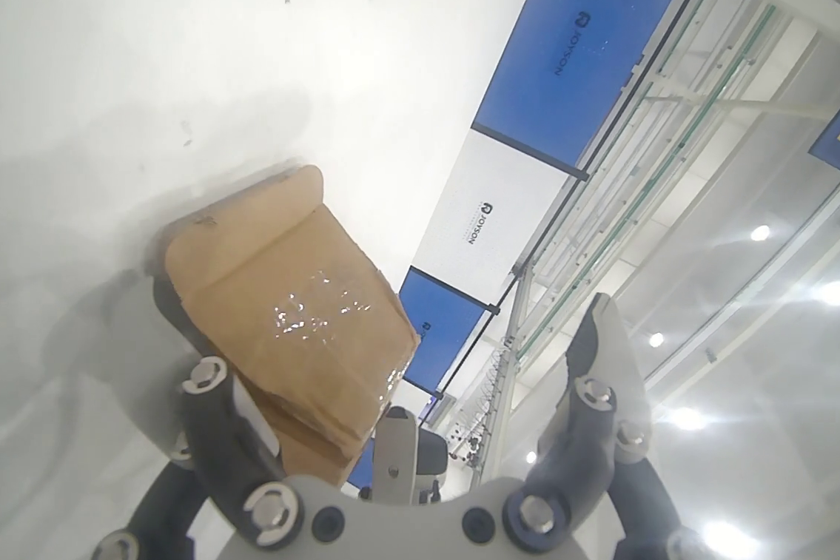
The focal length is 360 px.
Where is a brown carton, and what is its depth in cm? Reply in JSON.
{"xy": [320, 341], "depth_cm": 13.0}
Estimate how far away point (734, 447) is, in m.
3.48
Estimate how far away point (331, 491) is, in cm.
6.3
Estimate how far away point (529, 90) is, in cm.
260.2
